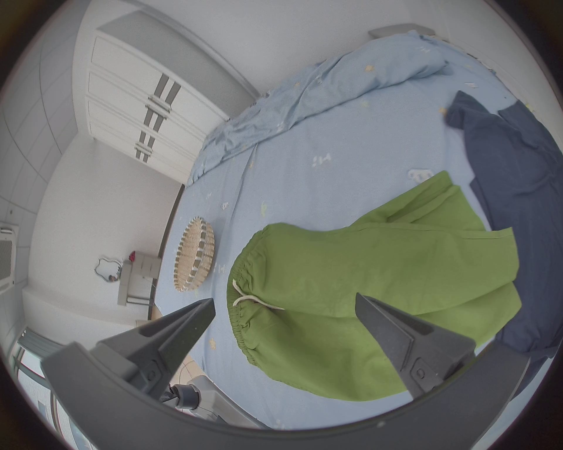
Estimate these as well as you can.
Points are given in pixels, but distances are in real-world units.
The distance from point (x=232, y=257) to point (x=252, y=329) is 231 mm.
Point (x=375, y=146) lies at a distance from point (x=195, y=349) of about 813 mm.
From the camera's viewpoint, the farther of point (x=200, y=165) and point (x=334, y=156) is point (x=200, y=165).
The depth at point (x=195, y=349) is 405 mm.
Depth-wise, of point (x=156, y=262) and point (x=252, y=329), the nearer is point (x=252, y=329).
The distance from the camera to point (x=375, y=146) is 275 mm.
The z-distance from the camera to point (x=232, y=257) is 431 mm.
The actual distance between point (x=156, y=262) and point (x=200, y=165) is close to 2604 mm.
